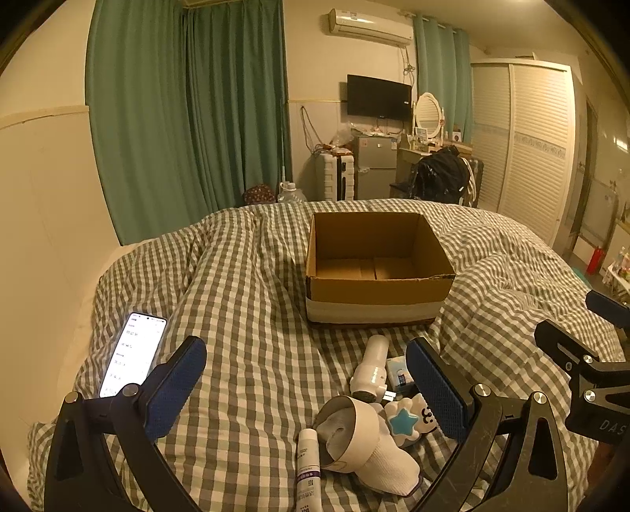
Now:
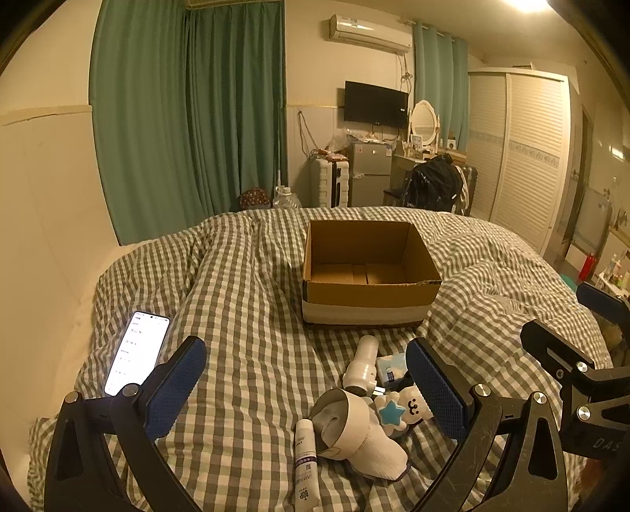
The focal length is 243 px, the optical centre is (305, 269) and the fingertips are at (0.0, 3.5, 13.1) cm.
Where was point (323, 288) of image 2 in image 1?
[328, 285]
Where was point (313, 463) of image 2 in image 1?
[316, 478]
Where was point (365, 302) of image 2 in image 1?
[373, 299]
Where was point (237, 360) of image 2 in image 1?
[234, 365]
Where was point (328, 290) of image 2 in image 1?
[334, 286]
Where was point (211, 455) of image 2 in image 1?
[204, 469]
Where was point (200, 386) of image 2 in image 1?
[193, 394]
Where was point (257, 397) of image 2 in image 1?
[256, 406]
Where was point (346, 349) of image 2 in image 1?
[354, 350]
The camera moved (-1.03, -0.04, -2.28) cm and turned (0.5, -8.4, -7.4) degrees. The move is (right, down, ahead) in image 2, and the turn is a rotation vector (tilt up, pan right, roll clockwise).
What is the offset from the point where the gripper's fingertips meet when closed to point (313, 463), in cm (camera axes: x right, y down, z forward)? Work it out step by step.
Same point in image 1: (316, 478)
Lens distortion: too large to triangulate
Estimated depth: about 17.4 cm
Right of the camera: about 0.7 cm
Down from the camera: about 18.2 cm
From the fingertips = (right, down, depth) - fingertips = (0.7, 18.2, 17.4) - (0.0, 3.5, 13.1) = (0.7, 14.7, 4.3) cm
Would the fingertips close on that exact spot? no
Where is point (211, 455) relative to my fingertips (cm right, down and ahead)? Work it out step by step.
Same point in image 1: (204, 469)
Lens distortion: too large to triangulate
Estimated depth: about 15.6 cm
Right of the camera: about -8.4 cm
Down from the camera: about 16.5 cm
From the fingertips = (right, down, depth) - fingertips = (-8.4, 16.5, 15.6) - (0.0, 3.5, 13.1) = (-8.4, 13.0, 2.5) cm
Would the fingertips close on that exact spot? no
